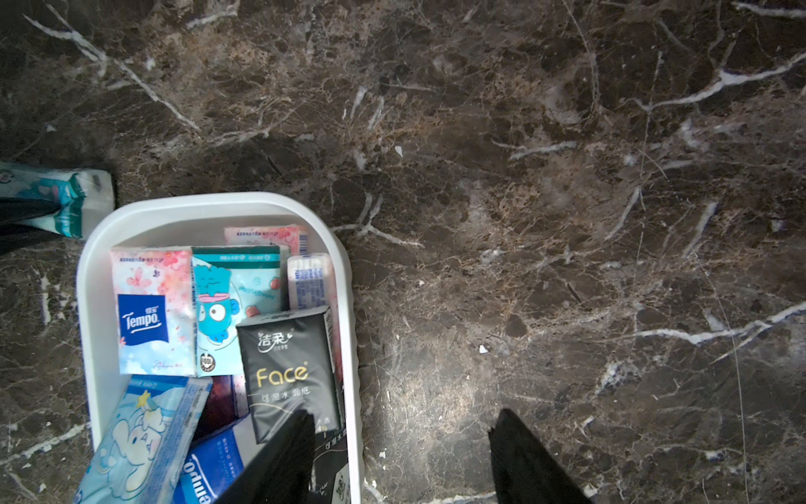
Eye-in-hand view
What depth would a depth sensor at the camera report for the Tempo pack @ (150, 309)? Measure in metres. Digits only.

0.170

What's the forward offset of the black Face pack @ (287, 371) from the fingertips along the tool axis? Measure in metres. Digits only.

0.046

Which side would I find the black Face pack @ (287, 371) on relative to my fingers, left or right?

left

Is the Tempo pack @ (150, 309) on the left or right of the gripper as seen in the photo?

left

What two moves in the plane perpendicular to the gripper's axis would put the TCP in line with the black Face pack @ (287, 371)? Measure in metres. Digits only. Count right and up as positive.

[-0.060, -0.030]

